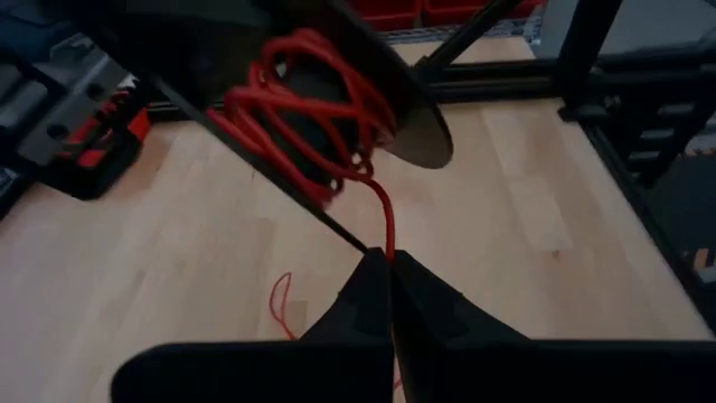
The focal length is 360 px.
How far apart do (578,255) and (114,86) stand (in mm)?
375

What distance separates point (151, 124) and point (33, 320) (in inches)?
11.78

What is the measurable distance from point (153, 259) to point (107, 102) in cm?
27.8

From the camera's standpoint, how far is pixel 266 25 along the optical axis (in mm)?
97

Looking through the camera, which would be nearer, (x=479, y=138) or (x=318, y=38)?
(x=318, y=38)

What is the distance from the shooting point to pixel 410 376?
3.21 inches

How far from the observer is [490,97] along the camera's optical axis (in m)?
0.50

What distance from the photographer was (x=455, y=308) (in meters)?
0.07

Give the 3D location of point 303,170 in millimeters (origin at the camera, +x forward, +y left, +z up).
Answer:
(104, 16, 10)

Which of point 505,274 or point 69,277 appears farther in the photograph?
point 69,277

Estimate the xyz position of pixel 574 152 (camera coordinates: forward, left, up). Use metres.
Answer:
(0.430, -0.256, 0.062)

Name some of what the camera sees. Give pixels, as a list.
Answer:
- red cord (319, 94)

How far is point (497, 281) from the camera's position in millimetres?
330

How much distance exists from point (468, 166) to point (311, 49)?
0.36m

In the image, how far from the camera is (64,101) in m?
0.13

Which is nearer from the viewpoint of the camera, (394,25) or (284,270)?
(284,270)

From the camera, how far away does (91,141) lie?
5.83 inches

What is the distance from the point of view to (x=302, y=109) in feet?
0.32
